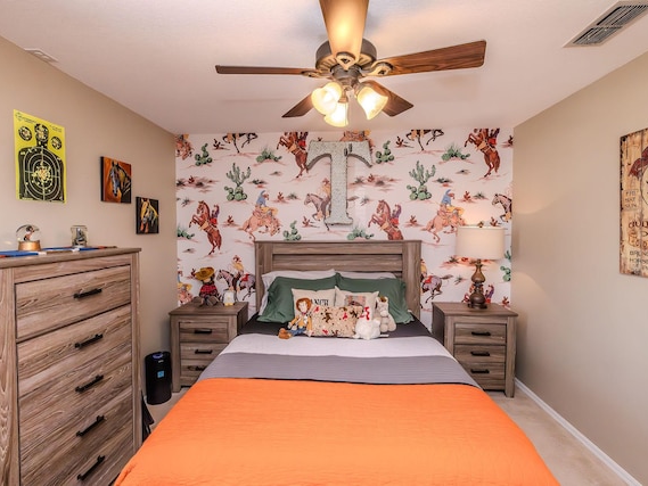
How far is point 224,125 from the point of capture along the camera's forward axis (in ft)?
10.6

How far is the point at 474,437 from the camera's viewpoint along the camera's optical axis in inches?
51.6

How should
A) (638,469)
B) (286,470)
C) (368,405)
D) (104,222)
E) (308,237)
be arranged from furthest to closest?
(308,237) > (104,222) > (638,469) > (368,405) > (286,470)

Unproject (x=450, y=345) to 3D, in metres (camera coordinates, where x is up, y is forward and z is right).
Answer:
(-0.87, 2.98, 1.08)

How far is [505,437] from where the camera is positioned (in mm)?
1322

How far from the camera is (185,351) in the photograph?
3.04 metres

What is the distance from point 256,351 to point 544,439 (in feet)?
6.73

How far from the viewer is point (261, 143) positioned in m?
3.49

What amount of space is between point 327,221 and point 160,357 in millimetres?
1904

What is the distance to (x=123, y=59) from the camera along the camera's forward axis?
6.47ft

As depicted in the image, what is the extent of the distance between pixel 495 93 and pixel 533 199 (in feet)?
3.45

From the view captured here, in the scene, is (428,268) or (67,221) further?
(428,268)

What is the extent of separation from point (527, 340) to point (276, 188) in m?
2.72

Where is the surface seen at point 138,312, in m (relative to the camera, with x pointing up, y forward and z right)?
(-0.41, 2.06, -1.09)

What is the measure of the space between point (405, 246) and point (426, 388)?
6.00 ft

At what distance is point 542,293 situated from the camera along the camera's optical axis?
9.51ft

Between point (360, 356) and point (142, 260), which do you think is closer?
point (360, 356)

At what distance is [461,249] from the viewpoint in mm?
3101

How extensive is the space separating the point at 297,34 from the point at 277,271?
6.91 feet

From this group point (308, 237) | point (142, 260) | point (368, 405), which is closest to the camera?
point (368, 405)

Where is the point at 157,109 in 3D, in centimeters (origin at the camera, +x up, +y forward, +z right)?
(106, 279, -132)

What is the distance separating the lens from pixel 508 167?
3376mm
